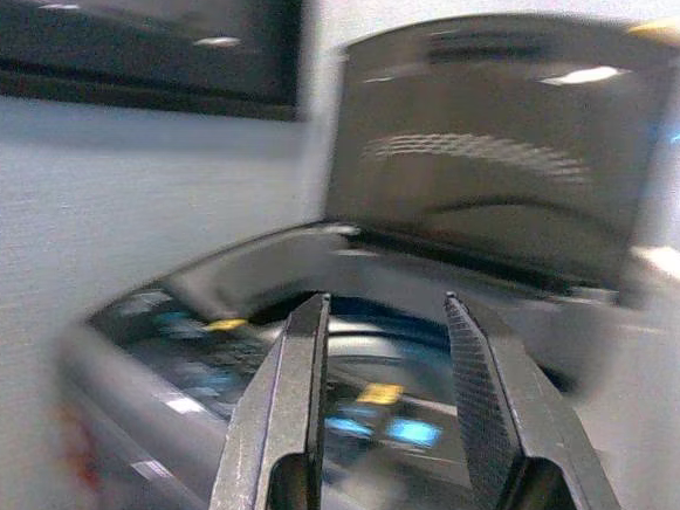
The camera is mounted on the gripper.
**Looking at this photo, what's the depth of point [79, 503] (centimetres)?**
46.5 cm

**Looking at this photo, what's the depth of point [428, 428] (centimetres)?**
28.8 cm

**Looking at this photo, what's the depth of point [653, 39] (centimetres)?**
44.8 cm

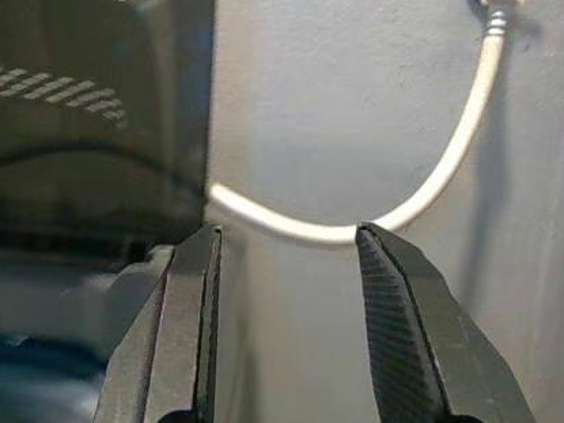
**Looking at this photo, what's the depth of point [193, 182] (centimetres)?**
48.8 cm

**Looking at this photo, what's the depth of point [57, 376] (centimetres)?**
53.0 cm

**Looking at this photo, what's the depth of point [462, 29] (centimetres)?**
60.4 cm

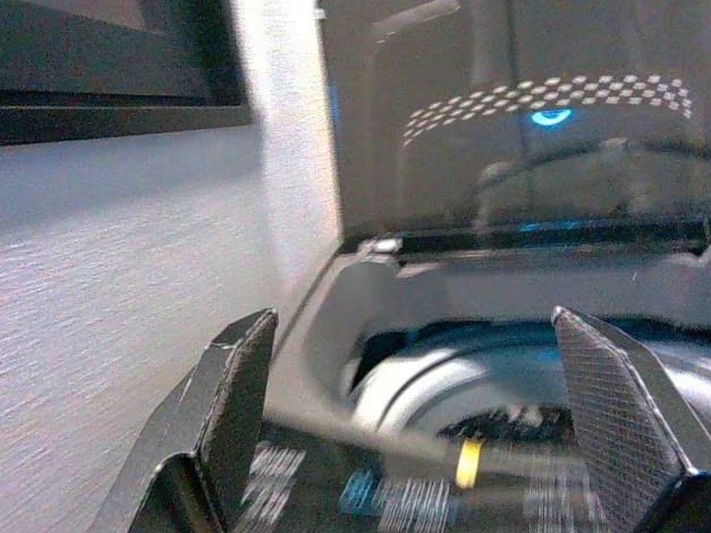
**Looking at this photo, what's the depth of point [270, 168] (centimetres)?**
64.7 cm

**Looking at this photo, what's the depth of point [464, 167] (centimetres)?**
48.9 cm

**Looking at this photo, what's the depth of point [497, 489] (centimetres)?**
21.8 cm

